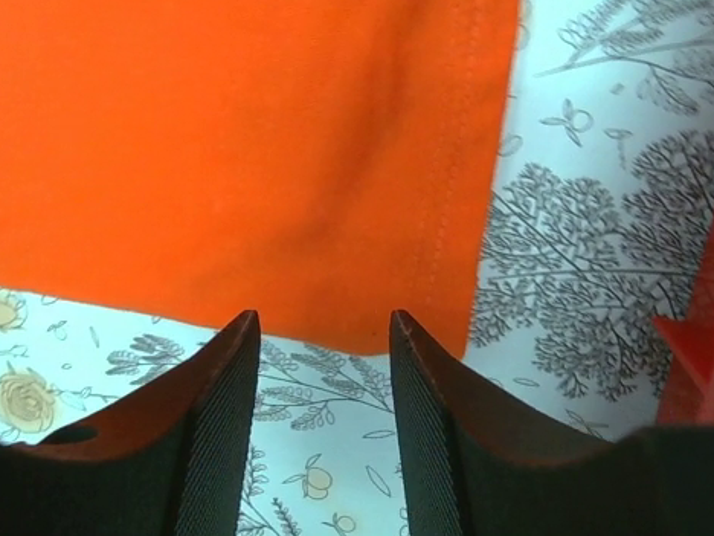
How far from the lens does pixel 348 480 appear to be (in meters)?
0.21

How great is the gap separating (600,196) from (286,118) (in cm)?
9.5

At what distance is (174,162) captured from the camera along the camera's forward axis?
191 mm

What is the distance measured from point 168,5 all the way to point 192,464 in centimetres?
14.9

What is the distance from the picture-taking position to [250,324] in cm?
13.1

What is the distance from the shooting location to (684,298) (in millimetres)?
178

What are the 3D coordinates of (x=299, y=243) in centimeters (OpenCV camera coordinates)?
(-1.9, -0.8, 19.2)

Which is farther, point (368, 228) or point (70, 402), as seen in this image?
point (70, 402)

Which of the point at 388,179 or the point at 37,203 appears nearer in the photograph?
the point at 388,179

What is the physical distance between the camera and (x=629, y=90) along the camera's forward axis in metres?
0.16

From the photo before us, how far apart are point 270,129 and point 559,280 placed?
98mm

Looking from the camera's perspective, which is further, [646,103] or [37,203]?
[37,203]

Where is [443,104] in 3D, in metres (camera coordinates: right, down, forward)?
(0.024, -0.047, 0.171)

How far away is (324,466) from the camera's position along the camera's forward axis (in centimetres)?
21.5

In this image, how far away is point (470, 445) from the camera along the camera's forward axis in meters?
0.07

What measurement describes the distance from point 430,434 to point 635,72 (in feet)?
0.41

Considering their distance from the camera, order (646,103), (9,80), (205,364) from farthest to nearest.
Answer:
1. (9,80)
2. (646,103)
3. (205,364)

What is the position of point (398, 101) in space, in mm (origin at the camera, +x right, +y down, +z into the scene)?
(12, -48, 173)

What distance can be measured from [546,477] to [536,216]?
142mm

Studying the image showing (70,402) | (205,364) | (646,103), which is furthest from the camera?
(70,402)

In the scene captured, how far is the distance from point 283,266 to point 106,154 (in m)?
0.07

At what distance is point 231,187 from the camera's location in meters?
0.19

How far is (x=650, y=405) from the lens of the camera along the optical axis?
18.9 centimetres
